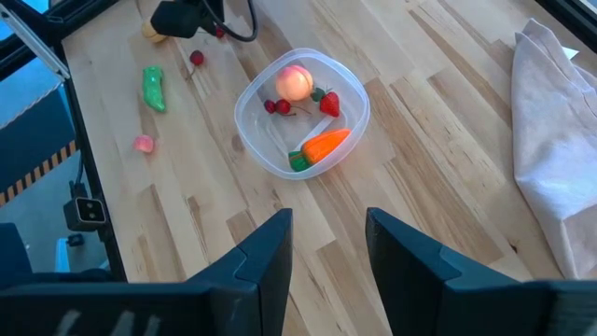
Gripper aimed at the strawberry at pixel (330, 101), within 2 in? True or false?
true
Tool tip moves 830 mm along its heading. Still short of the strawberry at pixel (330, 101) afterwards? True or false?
false
